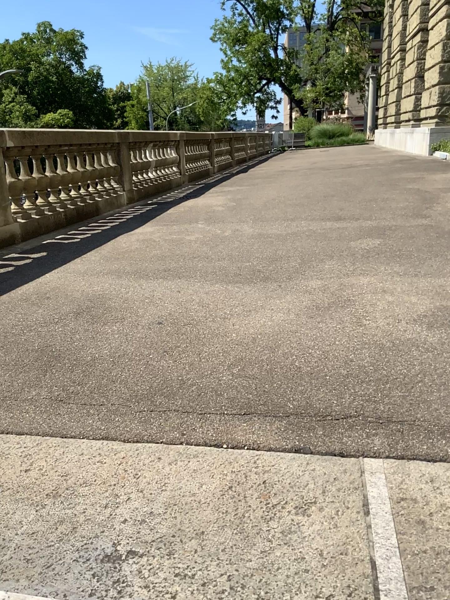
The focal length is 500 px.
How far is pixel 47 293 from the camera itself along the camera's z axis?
129 inches

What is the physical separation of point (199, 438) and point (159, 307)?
1390mm

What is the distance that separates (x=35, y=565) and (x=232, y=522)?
1.53 ft

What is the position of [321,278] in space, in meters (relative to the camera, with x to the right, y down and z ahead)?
(0.63, -0.09, 3.25)

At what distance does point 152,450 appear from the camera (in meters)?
1.54

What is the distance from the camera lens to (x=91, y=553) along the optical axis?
3.84 ft

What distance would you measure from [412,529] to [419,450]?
321 millimetres

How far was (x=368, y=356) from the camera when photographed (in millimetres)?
2113

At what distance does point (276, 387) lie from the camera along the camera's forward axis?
1904 mm

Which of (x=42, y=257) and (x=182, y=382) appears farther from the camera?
(x=42, y=257)

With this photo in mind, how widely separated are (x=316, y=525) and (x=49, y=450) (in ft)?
2.81

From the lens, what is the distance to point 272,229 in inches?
194

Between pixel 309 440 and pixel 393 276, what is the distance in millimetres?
1928

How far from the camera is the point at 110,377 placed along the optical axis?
6.72 feet

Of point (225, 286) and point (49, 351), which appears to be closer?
point (49, 351)

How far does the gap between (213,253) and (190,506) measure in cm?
297

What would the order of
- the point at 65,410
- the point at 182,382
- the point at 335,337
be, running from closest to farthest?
the point at 65,410 → the point at 182,382 → the point at 335,337

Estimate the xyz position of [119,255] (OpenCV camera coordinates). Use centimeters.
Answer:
(-90, -33, 427)

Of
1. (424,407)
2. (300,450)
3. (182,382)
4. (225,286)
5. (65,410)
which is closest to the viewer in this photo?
(300,450)

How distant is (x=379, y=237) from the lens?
4293 millimetres

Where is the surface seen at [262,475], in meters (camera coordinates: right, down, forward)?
(0.11, 0.51, 1.40)

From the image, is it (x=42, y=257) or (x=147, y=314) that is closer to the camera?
(x=147, y=314)

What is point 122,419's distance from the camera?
5.65ft
